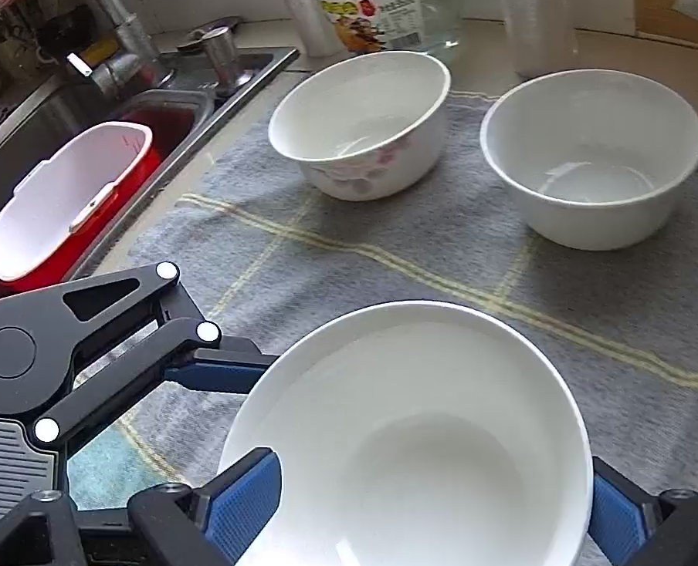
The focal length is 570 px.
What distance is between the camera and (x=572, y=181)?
295 mm

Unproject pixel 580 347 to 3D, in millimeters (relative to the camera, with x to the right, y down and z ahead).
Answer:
(102, 28, 239)

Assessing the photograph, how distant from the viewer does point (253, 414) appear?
158 mm

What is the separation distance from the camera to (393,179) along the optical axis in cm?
31.7

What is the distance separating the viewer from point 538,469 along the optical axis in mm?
129

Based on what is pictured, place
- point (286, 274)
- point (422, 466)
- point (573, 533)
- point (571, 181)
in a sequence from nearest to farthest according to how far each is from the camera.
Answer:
point (573, 533) < point (422, 466) < point (571, 181) < point (286, 274)

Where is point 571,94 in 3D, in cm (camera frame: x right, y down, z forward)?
(11.8, -10.5, 28.6)

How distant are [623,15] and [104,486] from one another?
47.5 cm

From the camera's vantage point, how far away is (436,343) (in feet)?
0.51

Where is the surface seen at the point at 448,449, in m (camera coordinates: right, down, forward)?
(0.027, 0.046, 0.154)

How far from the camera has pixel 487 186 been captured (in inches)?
12.35

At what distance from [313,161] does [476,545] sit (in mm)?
217

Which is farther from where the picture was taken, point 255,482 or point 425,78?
point 425,78

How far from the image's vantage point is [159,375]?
16.5 centimetres

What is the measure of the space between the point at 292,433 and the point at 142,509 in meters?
0.08

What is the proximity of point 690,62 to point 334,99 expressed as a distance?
256 millimetres

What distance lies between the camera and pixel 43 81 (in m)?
0.89

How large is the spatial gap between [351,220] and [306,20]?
252 millimetres

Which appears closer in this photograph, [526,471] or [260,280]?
[526,471]

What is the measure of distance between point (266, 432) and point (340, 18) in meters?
0.34

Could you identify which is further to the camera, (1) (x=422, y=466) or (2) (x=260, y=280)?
(2) (x=260, y=280)

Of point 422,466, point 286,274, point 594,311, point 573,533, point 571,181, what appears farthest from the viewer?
point 286,274

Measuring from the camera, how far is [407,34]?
1.317 ft
